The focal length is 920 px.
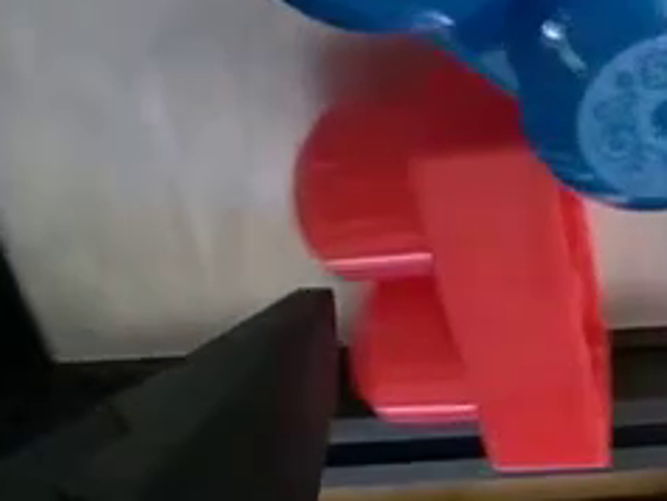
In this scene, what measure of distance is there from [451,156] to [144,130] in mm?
62

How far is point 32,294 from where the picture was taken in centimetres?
18.9

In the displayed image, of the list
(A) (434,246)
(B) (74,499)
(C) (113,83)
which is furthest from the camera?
(C) (113,83)

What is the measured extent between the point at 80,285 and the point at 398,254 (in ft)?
0.246

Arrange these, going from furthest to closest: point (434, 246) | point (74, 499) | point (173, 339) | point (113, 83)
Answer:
point (173, 339), point (113, 83), point (434, 246), point (74, 499)

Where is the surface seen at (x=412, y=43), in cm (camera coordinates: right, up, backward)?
(1.3, 3.3, -14.4)

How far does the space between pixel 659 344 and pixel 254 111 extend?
0.295 feet

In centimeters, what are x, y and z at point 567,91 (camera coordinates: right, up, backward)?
(2.5, 1.7, -9.3)

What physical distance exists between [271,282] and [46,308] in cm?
4.5

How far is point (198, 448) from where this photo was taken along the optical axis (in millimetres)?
70

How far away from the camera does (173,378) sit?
82mm

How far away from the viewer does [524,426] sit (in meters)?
0.152

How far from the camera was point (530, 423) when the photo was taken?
0.152 metres

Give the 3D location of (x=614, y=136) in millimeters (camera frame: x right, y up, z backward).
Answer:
(30, 12, -94)

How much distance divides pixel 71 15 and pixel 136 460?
10.2cm

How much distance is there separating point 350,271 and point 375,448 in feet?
0.207

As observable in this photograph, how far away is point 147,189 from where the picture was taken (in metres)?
0.171

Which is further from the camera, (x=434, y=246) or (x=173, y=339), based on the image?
(x=173, y=339)

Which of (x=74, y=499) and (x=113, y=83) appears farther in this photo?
(x=113, y=83)

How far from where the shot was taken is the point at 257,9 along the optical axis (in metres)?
0.145

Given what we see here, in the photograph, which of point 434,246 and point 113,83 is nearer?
point 434,246

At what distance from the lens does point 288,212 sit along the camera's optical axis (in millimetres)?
170

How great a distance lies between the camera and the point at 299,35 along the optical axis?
0.482 feet
